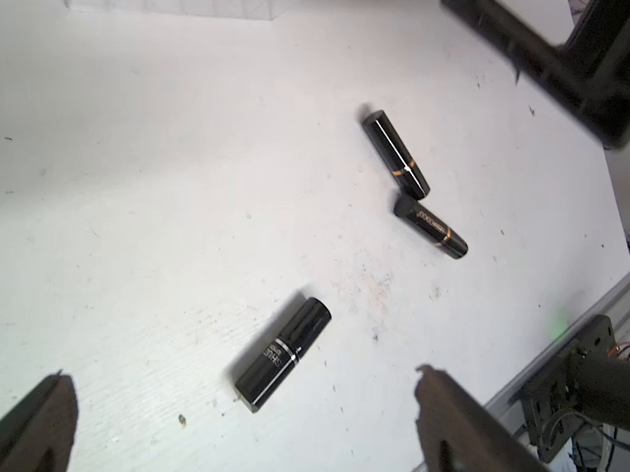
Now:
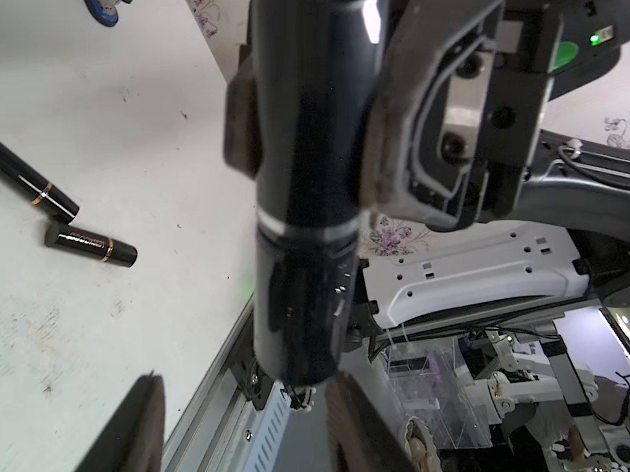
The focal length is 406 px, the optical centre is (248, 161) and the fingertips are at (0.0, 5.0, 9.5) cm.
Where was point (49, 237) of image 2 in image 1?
[399, 208]
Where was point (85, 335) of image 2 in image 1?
[408, 306]
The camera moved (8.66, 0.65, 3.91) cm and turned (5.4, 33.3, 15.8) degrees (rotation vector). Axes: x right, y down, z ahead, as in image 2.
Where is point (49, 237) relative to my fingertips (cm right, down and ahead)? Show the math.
Match in image 1: (399, 208)
Lens distortion: small
With the camera's turn undone = (399, 208) rotated by (-5.4, -33.3, -15.8) degrees = (170, 236)
Disparity in x = 170 - 49 = 121 px
Pixels from centre = 170 - 248 = -78 px
Depth = (focal length * move right - pixels from centre * move ahead) / disparity = (406 * 8.66 - (-78) * 3.91) / 121 = (3515.96 - (-304.98)) / 121 = 3820.94 / 121 = 31.6 cm
Right of the camera: about -15.5 cm
Down from the camera: about 5.5 cm
Offset = (right, down, depth) - fingertips = (-15.5, 5.5, 31.6) - (0.0, 5.0, 9.5) = (-15.5, 0.5, 22.1) cm
Is that point where the fingertips would close? no
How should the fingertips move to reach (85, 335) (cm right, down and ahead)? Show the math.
Match in image 1: (408, 306)
Lens distortion: small
With the camera's turn undone = (408, 306) rotated by (-5.4, -33.3, -15.8) degrees = (205, 323)
Disparity in x = 205 - 85 = 120 px
Pixels from centre = 205 - 248 = -43 px
Depth = (focal length * move right - pixels from centre * move ahead) / disparity = (406 * 8.66 - (-43) * 3.91) / 120 = (3515.96 - (-168.13)) / 120 = 3684.09 / 120 = 30.7 cm
Right of the camera: about -12.3 cm
Down from the camera: about 12.3 cm
Offset = (right, down, depth) - fingertips = (-12.3, 12.3, 30.7) - (0.0, 5.0, 9.5) = (-12.3, 7.3, 21.2) cm
Is that point where the fingertips would close? no
